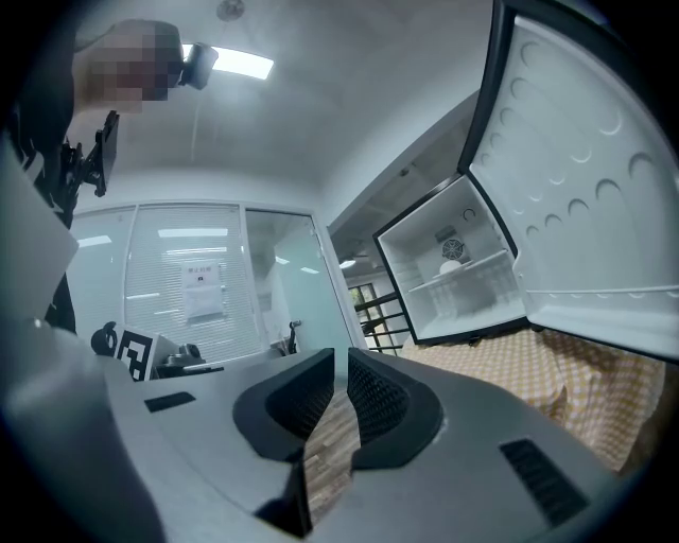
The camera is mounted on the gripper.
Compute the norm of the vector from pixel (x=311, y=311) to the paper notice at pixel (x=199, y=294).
I get 43.6in.
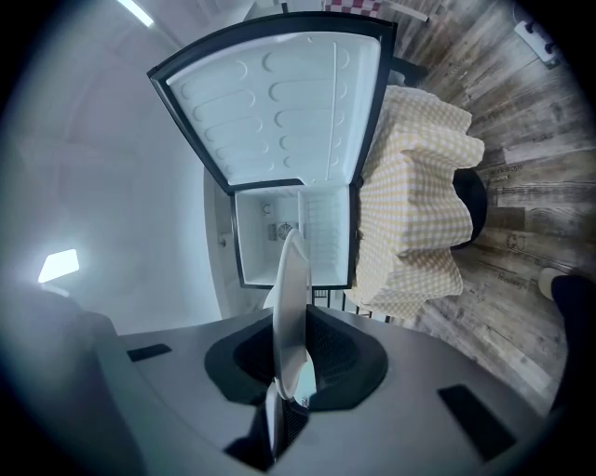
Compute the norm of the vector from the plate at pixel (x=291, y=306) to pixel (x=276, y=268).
I get 23.7in.
